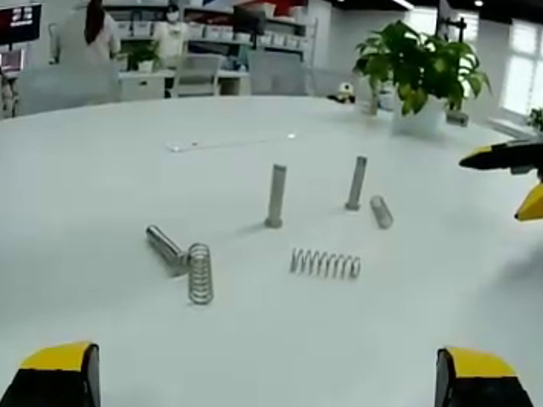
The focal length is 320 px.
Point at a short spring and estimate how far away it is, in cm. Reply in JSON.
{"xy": [321, 264], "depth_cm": 25.0}
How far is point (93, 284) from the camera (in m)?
0.195
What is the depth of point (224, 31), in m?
4.872
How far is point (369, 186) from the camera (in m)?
0.421
